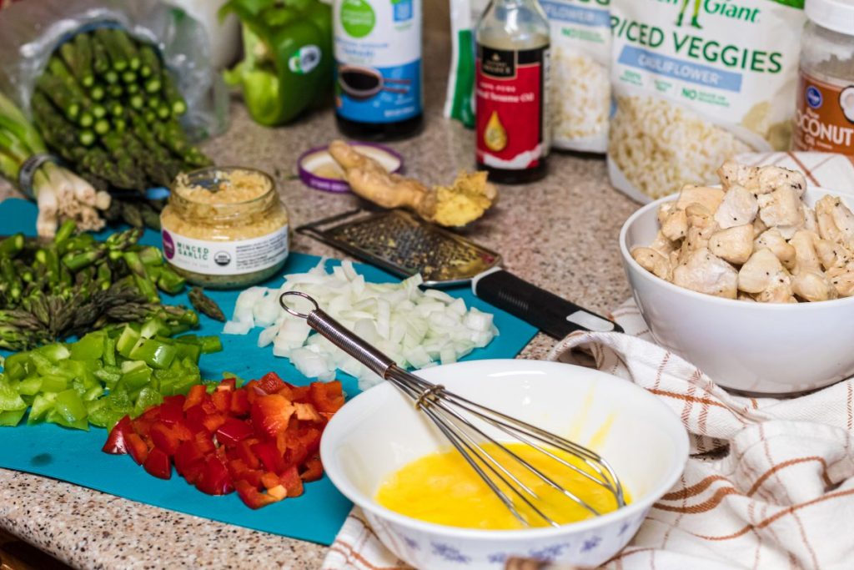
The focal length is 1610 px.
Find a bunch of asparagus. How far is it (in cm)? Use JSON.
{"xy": [114, 114], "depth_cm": 125.2}
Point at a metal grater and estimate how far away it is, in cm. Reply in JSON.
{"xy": [404, 245], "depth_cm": 109.2}
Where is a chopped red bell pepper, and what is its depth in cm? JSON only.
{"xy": [235, 437], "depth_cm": 85.2}
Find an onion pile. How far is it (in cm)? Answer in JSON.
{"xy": [366, 316], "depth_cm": 97.1}
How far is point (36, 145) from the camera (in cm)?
123.5
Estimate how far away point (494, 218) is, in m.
1.161
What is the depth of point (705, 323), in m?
0.858
